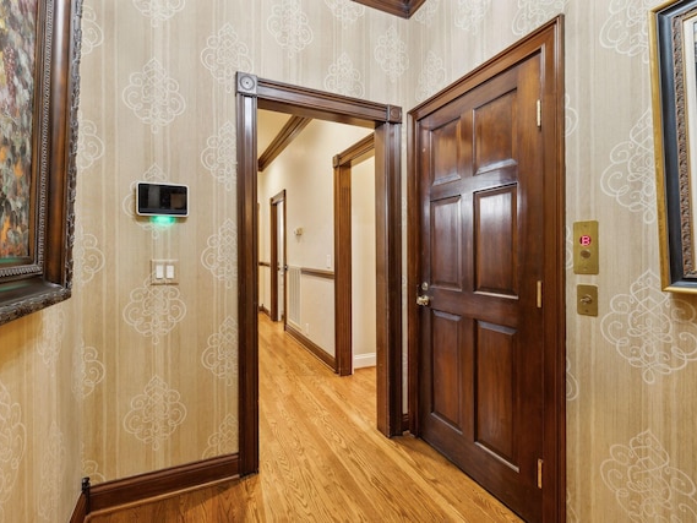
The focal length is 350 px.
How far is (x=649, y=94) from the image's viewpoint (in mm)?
1161

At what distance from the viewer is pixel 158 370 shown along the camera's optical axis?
169 cm

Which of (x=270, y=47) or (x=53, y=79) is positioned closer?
(x=53, y=79)

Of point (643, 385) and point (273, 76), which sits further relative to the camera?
point (273, 76)

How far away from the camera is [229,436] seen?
1.84 m

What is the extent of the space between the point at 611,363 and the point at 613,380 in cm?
6

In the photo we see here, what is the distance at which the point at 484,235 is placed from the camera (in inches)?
70.5

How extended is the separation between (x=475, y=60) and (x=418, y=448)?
7.19 ft

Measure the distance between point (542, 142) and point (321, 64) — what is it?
129cm

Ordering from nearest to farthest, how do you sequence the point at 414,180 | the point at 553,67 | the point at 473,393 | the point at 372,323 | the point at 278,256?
the point at 553,67 → the point at 473,393 → the point at 414,180 → the point at 372,323 → the point at 278,256

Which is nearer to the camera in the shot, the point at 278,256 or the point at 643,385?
the point at 643,385

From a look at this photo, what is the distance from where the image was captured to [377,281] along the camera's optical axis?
2.35 metres

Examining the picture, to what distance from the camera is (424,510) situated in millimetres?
1627

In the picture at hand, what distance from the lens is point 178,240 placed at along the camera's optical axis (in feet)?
5.63

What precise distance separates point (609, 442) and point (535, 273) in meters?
0.65

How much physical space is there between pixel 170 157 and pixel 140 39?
22.0 inches

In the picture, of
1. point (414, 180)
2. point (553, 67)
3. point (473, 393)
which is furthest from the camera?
point (414, 180)

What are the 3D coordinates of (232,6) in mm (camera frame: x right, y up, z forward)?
(-613, 1333, 1826)

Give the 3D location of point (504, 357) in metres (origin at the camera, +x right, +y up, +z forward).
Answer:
(0.73, -0.45, 1.71)

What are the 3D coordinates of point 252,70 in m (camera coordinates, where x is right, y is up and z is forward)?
(-0.52, 1.03, 1.88)

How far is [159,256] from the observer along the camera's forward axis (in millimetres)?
1681

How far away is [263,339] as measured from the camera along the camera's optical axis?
468 centimetres

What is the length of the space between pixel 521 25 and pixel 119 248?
2.08 m
